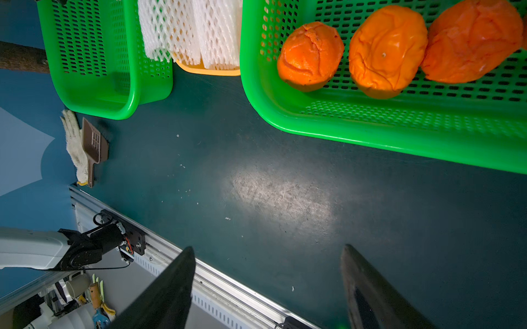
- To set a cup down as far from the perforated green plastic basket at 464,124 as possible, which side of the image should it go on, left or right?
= left
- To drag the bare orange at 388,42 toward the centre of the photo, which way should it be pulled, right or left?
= left
